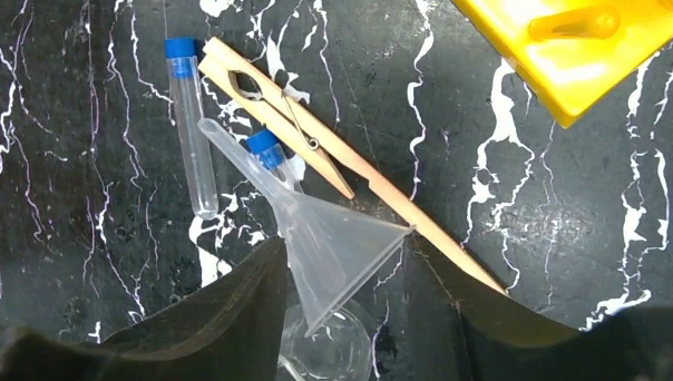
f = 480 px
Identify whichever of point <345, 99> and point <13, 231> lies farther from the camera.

point <13, 231>

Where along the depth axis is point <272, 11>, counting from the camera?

around 21.0 cm

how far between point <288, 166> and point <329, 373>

around 10.9 cm

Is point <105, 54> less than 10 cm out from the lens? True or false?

false

